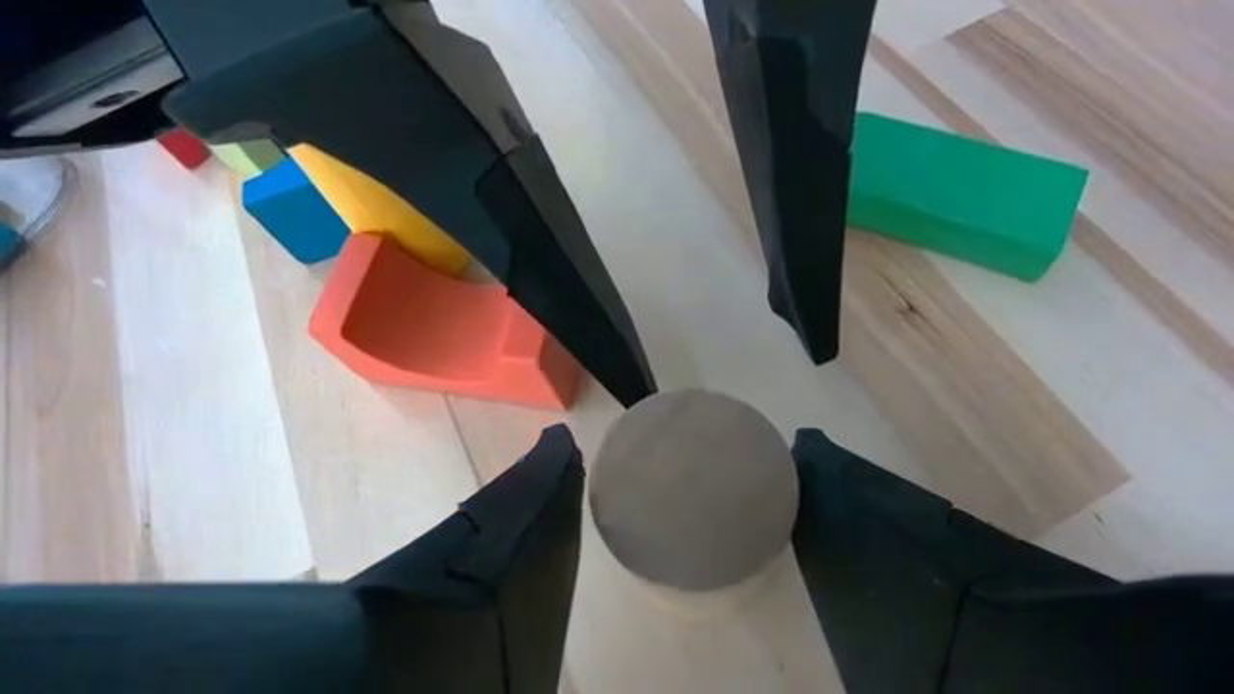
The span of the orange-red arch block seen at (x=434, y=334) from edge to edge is 3.1 cm.
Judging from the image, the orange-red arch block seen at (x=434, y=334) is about 6.7 cm long.
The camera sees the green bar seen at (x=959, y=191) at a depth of 15.8 cm.
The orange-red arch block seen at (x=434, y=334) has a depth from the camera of 16.0 cm.
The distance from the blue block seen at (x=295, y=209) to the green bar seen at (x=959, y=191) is 17.9 cm.
